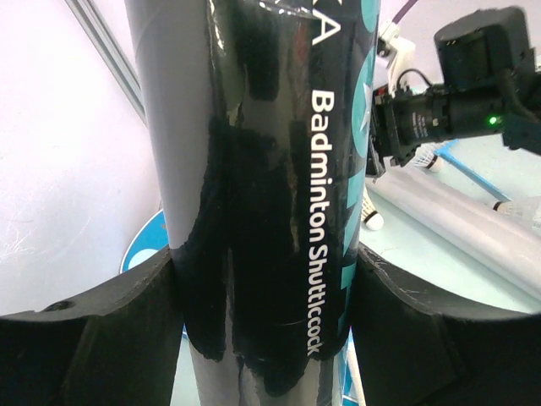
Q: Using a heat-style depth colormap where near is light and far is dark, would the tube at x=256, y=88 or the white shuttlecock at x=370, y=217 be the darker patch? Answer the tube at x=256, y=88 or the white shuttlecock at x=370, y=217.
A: the white shuttlecock
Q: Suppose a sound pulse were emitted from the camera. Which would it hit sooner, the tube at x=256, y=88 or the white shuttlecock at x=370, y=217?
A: the tube
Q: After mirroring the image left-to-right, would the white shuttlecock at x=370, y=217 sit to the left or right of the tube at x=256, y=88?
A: left
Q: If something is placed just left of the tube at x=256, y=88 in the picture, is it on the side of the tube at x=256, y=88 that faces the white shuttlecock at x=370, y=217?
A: no
